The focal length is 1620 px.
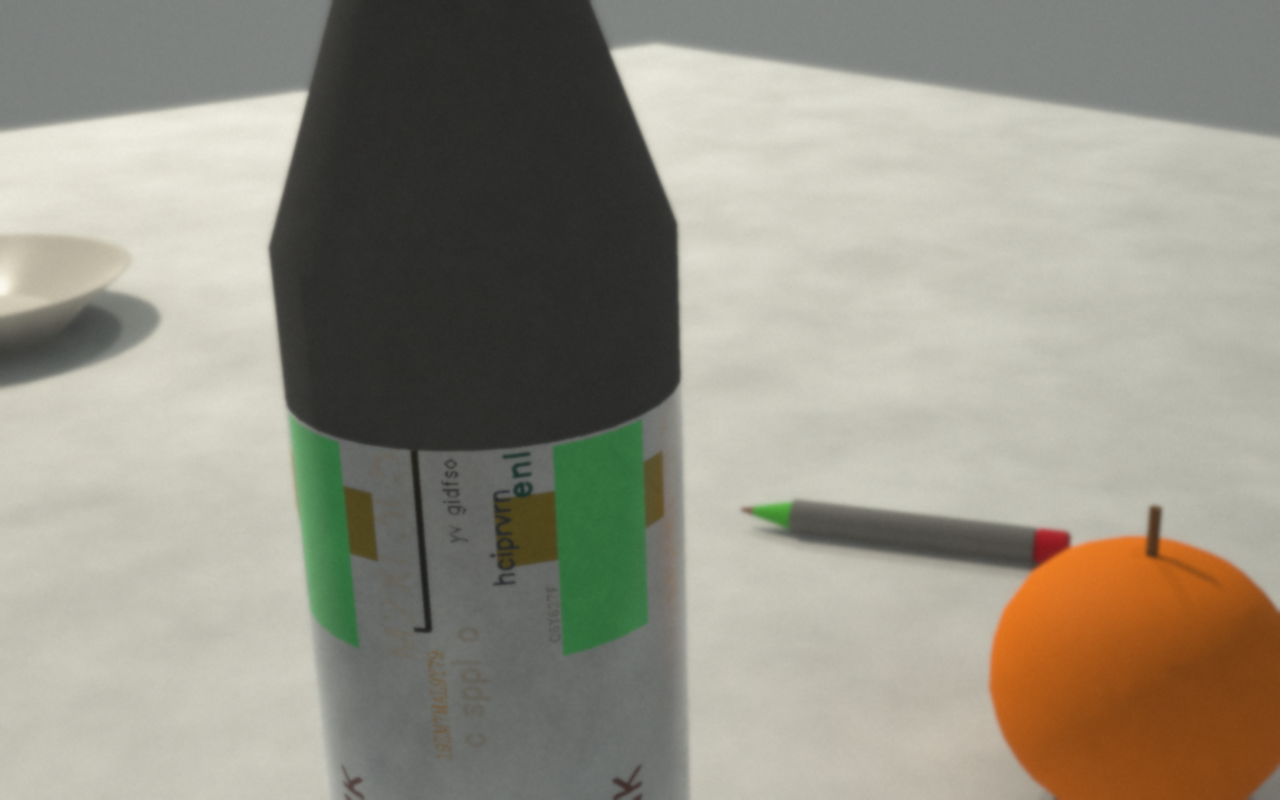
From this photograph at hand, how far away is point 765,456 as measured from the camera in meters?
0.52

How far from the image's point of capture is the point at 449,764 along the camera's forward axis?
23.7 centimetres

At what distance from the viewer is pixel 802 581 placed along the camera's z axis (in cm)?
43.5

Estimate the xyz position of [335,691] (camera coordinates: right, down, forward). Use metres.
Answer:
(-0.046, 0.044, 0.245)

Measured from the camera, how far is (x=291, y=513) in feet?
1.60

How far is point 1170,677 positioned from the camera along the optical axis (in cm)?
29.9

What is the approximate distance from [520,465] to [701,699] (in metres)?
0.17

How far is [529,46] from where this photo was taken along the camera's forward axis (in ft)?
0.70

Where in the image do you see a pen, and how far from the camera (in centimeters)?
(916, 530), 44.7 centimeters

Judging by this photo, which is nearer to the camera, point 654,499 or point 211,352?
point 654,499

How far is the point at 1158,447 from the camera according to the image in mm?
516

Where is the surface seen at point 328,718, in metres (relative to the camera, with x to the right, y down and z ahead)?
(-0.048, 0.049, 0.251)

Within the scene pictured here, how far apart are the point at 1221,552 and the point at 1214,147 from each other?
1.841ft

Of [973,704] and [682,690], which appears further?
[973,704]

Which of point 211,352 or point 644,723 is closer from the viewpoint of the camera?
point 644,723

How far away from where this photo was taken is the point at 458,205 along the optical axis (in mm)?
212

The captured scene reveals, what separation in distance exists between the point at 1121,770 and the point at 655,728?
0.10 metres

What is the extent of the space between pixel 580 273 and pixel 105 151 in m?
0.89
